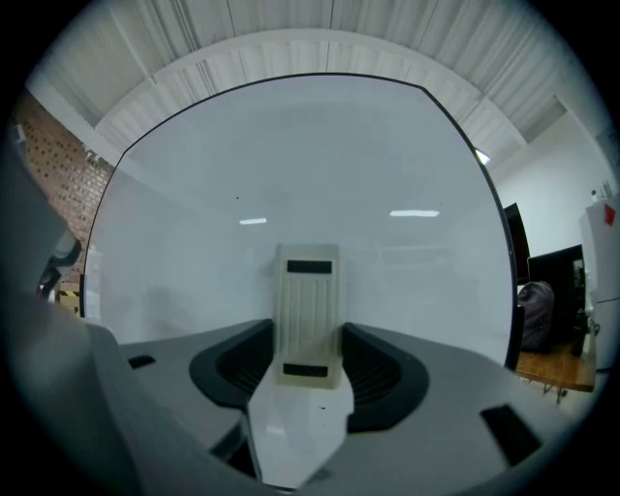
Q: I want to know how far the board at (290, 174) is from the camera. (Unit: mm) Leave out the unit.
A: 177
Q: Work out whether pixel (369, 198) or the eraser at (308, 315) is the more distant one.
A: pixel (369, 198)
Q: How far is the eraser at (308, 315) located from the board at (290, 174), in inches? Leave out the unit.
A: 6.4
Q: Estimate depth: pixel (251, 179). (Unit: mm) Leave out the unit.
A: 186
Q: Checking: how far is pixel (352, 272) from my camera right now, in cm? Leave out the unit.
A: 14.7
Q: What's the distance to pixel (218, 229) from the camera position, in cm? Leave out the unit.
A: 17.9
